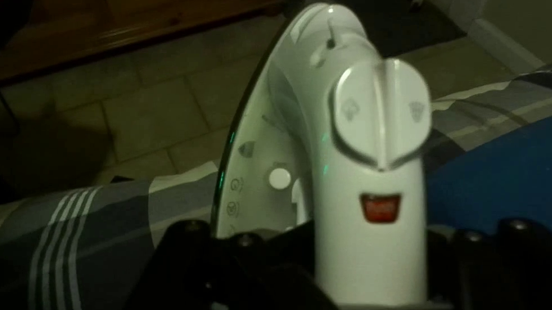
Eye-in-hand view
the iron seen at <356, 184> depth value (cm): 12
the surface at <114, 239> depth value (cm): 34
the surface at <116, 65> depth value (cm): 158
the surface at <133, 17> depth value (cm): 157
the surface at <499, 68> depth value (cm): 158
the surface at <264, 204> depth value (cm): 20
